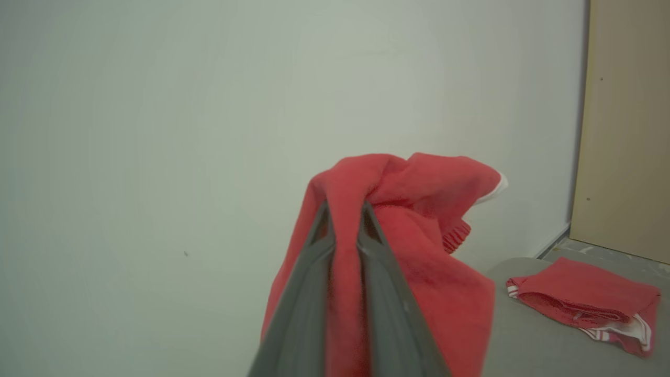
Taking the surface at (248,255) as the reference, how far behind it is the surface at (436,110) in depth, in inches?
7.0 inches
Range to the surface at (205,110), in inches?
14.1 inches
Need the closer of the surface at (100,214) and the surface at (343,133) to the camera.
the surface at (100,214)
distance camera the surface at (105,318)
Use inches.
12.8 inches
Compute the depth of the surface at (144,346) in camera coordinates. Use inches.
13.9 inches
